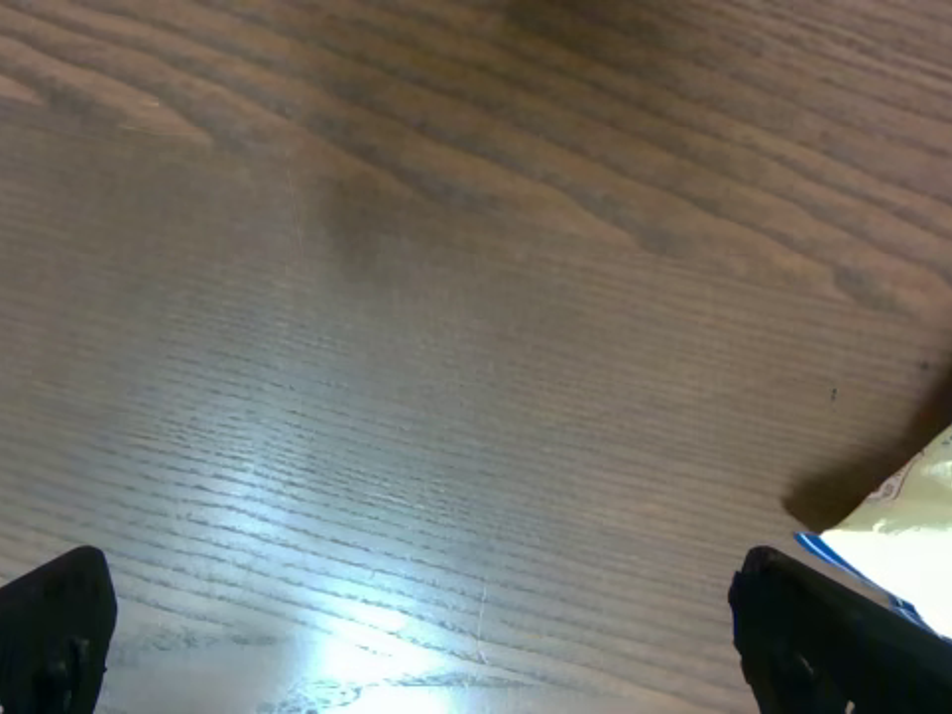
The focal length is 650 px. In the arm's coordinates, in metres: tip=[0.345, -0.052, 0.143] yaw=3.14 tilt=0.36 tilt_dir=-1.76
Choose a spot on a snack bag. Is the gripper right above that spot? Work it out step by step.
Snack bag: pixel (943, 536)
Where the gripper would land: (386, 405)
Gap right in the image ≈ 0.230 m
Gap up in the image ≈ -0.055 m
Image right, in the arm's axes = (cos(yaw), sin(yaw)) = (cos(3.14), sin(3.14)) = (-1.000, 0.002)
Image up, in the arm's axes = (-sin(yaw), cos(yaw)) = (-0.002, -1.000)
Move = gap right · image right + gap up · image up = 0.230 · (-1.000, 0.002) + (-0.055) · (-0.002, -1.000) = (-0.230, 0.055) m
Goal = tip + move = (0.345, -0.052) + (-0.230, 0.055) = (0.115, 0.003) m
Length of the move = √((-0.230)² + 0.055²) = 0.236 m
Lined up (within 0.02 m)? 0.236 ≥ 0.02, so no
